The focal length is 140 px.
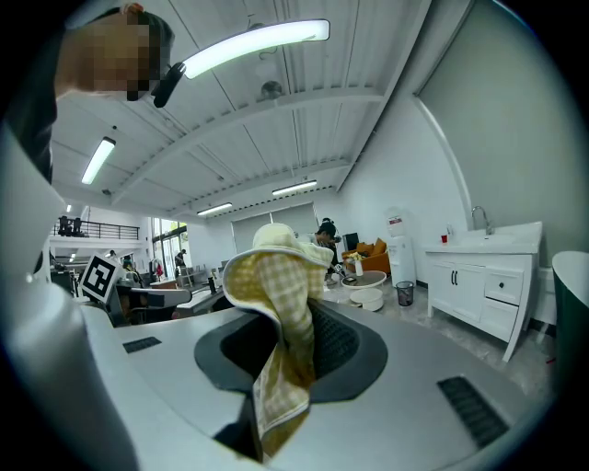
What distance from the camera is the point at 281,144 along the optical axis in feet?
7.55

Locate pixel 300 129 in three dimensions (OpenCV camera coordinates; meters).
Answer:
(0.087, -1.749, 1.998)

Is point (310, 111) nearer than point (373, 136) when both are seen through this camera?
Yes

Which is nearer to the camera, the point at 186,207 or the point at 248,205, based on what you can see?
the point at 186,207

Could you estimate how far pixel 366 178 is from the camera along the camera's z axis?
2.79m

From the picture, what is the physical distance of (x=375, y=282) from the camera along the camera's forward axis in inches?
57.83

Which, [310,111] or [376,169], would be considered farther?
[376,169]

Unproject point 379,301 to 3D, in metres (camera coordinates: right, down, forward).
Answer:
(1.073, 0.859, 1.508)

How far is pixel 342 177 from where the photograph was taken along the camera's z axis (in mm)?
3886

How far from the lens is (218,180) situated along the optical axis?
2907 millimetres

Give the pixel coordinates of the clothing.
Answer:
[276, 276]

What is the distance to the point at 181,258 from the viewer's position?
13.999 ft

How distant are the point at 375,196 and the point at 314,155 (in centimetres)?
160.2

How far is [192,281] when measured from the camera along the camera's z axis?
174.60 inches

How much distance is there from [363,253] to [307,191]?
9.506 feet

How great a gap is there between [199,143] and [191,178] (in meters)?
1.37

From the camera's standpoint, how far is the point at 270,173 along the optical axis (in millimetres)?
3211

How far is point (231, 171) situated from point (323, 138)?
6.629 feet
